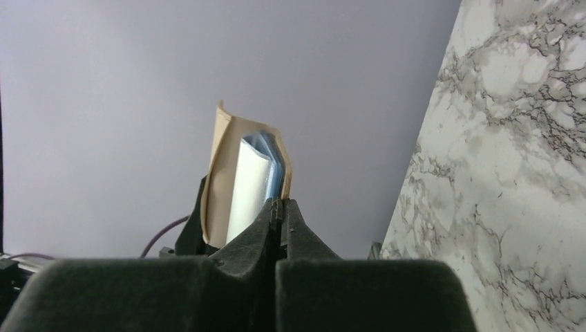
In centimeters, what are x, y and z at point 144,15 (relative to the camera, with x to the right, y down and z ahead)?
(-29.9, -30.2, 58.8)

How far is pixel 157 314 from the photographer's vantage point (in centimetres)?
3.0

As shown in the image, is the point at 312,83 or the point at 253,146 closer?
the point at 253,146

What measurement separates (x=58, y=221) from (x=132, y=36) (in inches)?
20.02

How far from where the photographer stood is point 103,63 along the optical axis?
0.625 meters

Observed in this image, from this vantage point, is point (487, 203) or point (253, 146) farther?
point (487, 203)

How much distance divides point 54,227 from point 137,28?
1.809 ft

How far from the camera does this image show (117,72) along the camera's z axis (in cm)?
62.7

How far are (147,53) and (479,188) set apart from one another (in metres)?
0.630

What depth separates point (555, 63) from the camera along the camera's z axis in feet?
0.756

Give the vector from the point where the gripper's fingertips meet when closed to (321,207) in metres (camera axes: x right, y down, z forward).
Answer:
(0.064, 0.067, 0.499)

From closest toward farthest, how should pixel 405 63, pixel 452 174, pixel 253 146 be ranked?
pixel 253 146, pixel 452 174, pixel 405 63

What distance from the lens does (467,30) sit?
1.350 ft

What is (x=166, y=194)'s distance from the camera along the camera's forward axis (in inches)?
27.18

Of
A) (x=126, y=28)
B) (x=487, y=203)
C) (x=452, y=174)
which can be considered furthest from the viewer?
(x=126, y=28)

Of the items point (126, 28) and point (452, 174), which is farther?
point (126, 28)

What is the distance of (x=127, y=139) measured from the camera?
2.186 ft

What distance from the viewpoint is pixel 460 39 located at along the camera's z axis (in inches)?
16.92

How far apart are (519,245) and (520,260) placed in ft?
0.037

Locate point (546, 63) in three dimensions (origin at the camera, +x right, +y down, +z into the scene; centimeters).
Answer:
(20.4, -8.4, 23.9)

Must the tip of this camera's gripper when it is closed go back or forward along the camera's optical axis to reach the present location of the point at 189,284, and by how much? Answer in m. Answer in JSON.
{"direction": "back", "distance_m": 0.117}

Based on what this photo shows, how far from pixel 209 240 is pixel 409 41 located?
0.498 meters

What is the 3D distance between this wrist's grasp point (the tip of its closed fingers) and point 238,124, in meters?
0.070

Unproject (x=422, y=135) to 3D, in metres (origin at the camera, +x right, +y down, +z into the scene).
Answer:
(0.215, -0.053, 0.501)

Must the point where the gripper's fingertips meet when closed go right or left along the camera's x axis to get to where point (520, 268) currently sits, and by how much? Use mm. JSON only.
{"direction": "right", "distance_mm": 172}

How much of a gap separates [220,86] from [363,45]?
28.9 cm

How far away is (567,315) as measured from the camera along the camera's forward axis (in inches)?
6.91
